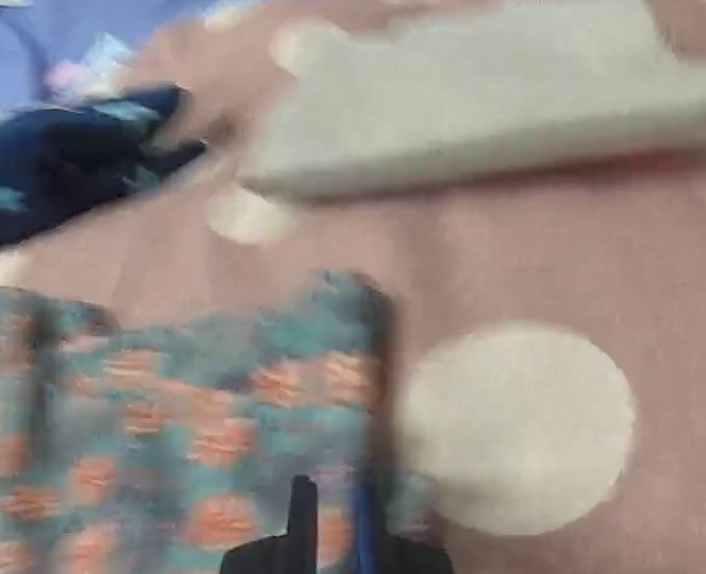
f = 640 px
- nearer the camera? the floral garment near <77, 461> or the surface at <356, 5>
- The floral garment near <77, 461>.
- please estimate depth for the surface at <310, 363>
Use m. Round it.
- Approx. 0.20 meters.
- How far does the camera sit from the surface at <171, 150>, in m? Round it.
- Approx. 0.50 meters.
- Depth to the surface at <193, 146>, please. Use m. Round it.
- Approx. 0.52 meters.
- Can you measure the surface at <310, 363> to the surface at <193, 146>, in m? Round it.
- Approx. 0.37 meters.
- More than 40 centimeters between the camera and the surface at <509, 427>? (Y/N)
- N.
